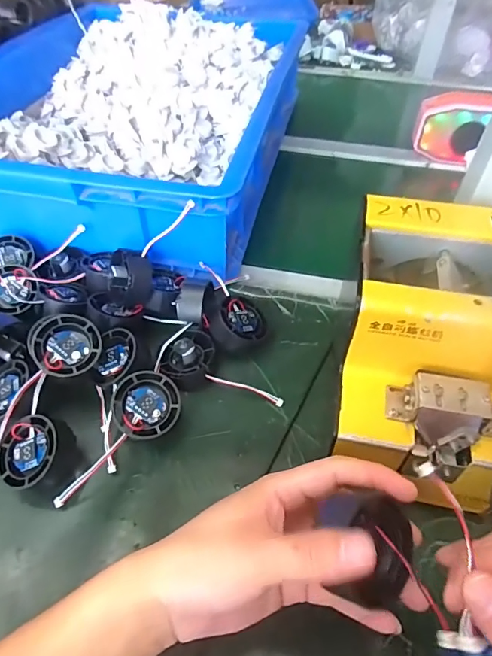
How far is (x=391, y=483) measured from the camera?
0.759 ft

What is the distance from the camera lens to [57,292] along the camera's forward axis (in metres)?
0.426

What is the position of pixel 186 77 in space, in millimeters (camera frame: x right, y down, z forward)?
(-85, -357, 621)

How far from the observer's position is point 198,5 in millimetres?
1235

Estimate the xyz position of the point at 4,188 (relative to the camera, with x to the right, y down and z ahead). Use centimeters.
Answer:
(-23.8, -13.8, 43.0)

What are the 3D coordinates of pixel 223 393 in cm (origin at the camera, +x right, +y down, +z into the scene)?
(-2.0, 5.9, 39.2)

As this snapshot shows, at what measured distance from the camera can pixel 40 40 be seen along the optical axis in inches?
27.65

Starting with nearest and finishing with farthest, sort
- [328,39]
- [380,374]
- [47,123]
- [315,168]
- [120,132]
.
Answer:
[380,374], [120,132], [47,123], [328,39], [315,168]

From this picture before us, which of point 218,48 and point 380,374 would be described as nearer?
point 380,374

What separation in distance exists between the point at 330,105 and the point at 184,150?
0.736m

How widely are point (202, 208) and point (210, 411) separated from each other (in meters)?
0.185

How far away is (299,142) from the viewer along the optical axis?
0.729 metres

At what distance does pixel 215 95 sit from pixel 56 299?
39.4 cm

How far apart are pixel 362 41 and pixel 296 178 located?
347 mm

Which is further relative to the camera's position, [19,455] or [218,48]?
[218,48]

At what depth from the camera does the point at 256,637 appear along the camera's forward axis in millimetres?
270

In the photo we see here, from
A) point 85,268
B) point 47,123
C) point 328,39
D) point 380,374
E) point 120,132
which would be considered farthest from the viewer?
point 328,39

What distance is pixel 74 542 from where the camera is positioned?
0.306 m

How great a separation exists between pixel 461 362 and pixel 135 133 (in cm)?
53.7

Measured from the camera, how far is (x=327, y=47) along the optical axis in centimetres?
95.8

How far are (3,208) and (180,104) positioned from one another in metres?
0.288

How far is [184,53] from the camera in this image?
0.631 meters

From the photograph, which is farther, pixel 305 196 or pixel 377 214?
pixel 305 196
